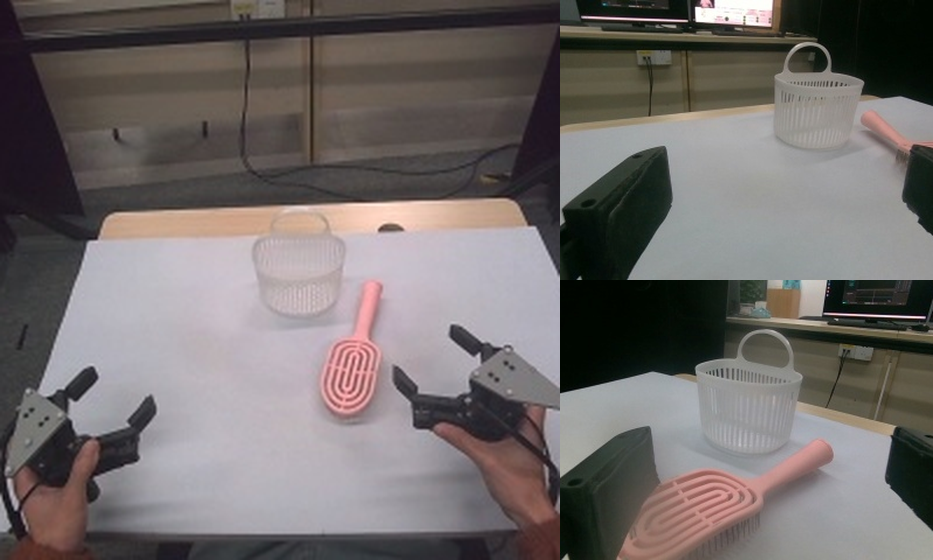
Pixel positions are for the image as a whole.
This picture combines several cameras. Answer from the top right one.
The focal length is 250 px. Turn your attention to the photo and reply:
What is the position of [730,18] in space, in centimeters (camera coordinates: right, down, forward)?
(-10.7, -84.9, 176.7)

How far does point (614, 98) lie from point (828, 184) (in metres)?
1.36

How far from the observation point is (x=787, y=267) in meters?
0.19

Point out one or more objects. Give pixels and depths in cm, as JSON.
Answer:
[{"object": "basket", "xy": [816, 108], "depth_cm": 33.3}, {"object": "brush", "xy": [887, 131], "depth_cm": 37.8}]

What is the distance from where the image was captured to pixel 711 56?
4.867 feet

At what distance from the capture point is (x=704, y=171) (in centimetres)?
30.8

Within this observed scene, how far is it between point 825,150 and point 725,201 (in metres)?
0.18

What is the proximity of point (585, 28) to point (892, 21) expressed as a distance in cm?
151.1

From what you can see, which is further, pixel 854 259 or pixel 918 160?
pixel 854 259

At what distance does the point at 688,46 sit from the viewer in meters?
1.39

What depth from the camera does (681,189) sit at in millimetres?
274

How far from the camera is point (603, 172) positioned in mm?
299

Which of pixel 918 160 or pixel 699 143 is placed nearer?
pixel 918 160

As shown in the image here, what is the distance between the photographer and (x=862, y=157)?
0.35m

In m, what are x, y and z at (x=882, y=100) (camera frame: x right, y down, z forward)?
(0.343, -0.099, 0.616)

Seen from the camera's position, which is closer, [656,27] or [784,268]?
[784,268]

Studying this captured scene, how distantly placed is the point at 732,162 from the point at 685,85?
1251mm

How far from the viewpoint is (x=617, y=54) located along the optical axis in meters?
1.29
